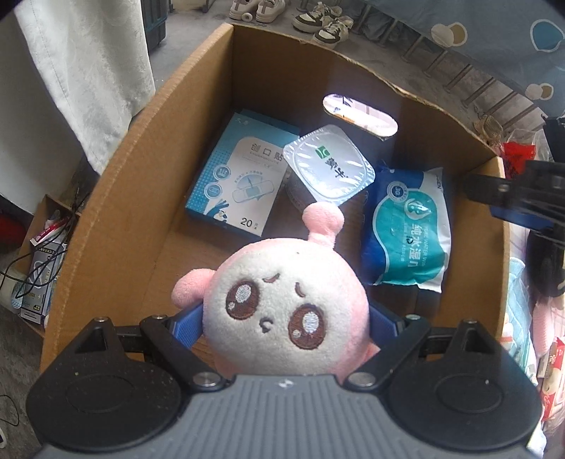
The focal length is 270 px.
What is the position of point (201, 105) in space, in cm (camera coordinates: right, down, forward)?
(-6.8, -11.1, 19.1)

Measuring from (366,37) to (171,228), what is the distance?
1425 millimetres

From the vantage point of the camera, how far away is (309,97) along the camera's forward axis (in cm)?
23.0

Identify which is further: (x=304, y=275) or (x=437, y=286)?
(x=437, y=286)

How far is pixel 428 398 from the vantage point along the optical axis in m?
0.048

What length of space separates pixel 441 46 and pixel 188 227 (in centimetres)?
140.5

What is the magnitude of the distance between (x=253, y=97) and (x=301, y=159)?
10.6 cm

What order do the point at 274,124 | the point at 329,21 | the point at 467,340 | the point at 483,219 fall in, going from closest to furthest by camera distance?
the point at 467,340 < the point at 483,219 < the point at 274,124 < the point at 329,21

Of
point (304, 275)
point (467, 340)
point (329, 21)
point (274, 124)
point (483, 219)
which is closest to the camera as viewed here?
point (467, 340)

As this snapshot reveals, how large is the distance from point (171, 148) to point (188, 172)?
5.3cm

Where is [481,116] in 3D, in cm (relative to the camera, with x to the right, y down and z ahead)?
(116.9, -72.4, 111.2)

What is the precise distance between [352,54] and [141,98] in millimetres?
924

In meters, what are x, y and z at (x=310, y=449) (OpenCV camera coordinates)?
(0.005, 0.040, 0.038)

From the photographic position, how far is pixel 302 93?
0.228 metres

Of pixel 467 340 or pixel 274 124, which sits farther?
pixel 274 124

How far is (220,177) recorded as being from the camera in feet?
0.740

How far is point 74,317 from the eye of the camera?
0.106 m

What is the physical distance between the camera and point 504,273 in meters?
0.159

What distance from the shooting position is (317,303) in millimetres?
102

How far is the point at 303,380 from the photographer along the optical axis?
0.197 ft

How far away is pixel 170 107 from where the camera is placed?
5.73 inches

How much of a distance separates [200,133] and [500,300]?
0.291 m

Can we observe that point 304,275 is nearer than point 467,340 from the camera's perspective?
No
